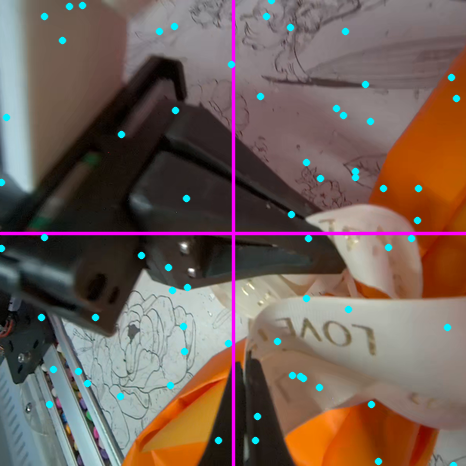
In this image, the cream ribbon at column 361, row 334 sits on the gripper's right.
